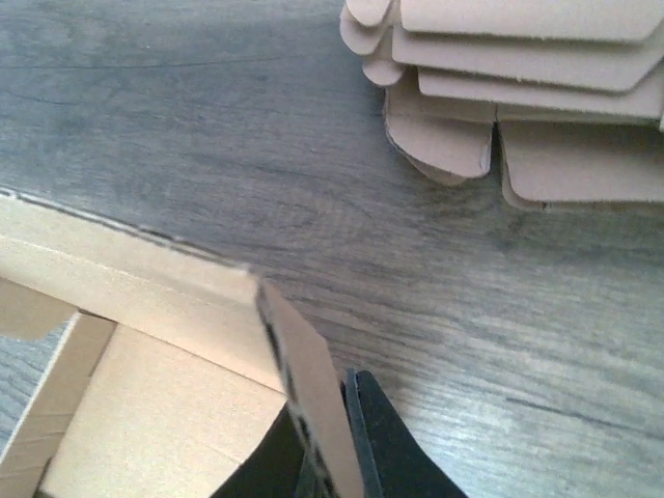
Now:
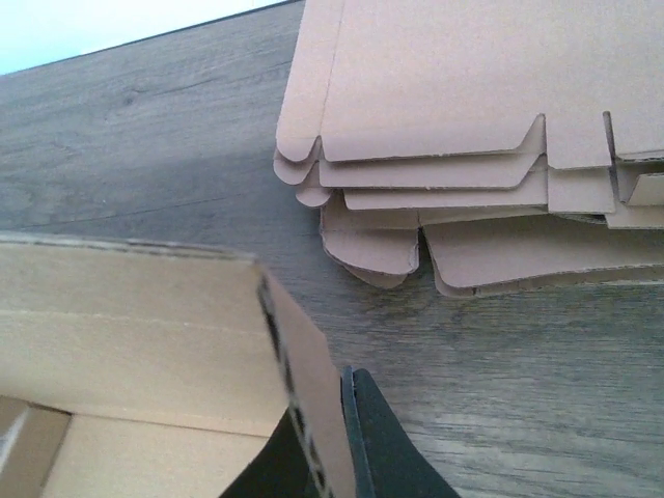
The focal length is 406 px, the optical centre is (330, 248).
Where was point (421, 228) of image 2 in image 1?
[497, 124]
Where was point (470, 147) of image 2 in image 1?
[583, 32]
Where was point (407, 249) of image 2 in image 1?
[479, 148]
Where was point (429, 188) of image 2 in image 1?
[519, 79]
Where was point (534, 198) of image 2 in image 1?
[646, 109]
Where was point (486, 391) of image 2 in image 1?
[528, 301]
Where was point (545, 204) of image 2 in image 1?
[657, 119]
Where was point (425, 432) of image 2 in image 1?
[460, 328]
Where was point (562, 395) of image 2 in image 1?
[605, 317]
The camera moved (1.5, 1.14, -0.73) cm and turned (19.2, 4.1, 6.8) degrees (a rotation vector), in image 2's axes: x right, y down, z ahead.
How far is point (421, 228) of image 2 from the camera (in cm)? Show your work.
In image 1: (497, 124)
Lens distortion: small
Without the rotation = (497, 124) rotated by (-19.2, -4.1, -6.8) degrees = (450, 249)
Parallax in x = 450 − 421 = 29 px
Pixels from centre = 450 − 330 = 120 px
Depth = (focal length × move right − pixels from centre × move ahead) ÷ parallax = (406 × 1.5 − 120 × (-0.73)) ÷ 29 = (609 − (-87.6)) ÷ 29 = 696.6 ÷ 29 = 24.0 cm
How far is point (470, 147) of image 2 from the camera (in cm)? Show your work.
In image 1: (583, 32)
Lens distortion: small
Without the rotation = (583, 32) rotated by (-19.2, -4.1, -6.8) degrees = (503, 168)
Parallax in x = 503 − 470 = 33 px
Pixels from centre = 503 − 330 = 173 px
Depth = (focal length × move right − pixels from centre × move ahead) ÷ parallax = (406 × 1.5 − 173 × (-0.73)) ÷ 33 = (609 − (-126.29)) ÷ 33 = 735.29 ÷ 33 = 22.3 cm
